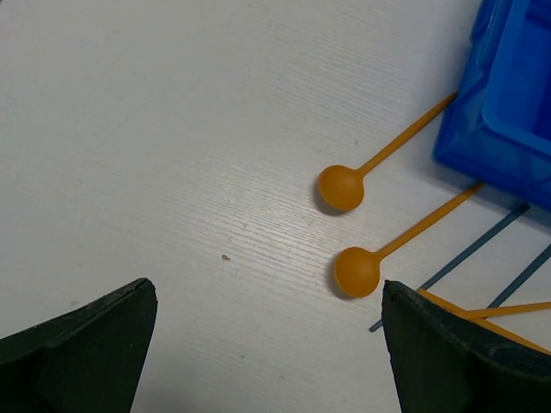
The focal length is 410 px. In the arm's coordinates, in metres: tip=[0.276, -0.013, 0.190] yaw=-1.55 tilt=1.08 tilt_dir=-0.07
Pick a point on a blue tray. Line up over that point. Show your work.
Blue tray: pixel (533, 122)
Where the gripper would land: (237, 306)
Error right in the picture ≈ 0.273 m
Error up in the picture ≈ 0.172 m
Picture right, in the arm's axes = (cos(yaw), sin(yaw)) = (cos(-1.55), sin(-1.55)) = (0.021, -1.000)
Picture up, in the arm's axes = (-sin(yaw), cos(yaw)) = (1.000, 0.021)
Move = error right * picture right + error up * picture up = 0.273 * (0.021, -1.000) + 0.172 * (1.000, 0.021) = (0.178, -0.269) m
Target = tip + move = (0.276, -0.013) + (0.178, -0.269) = (0.454, -0.282) m
Distance to move = sqrt(0.178^2 + (-0.269)^2) = 0.323 m
Lined up already (within 0.02 m)? 0.323 >= 0.02, so no
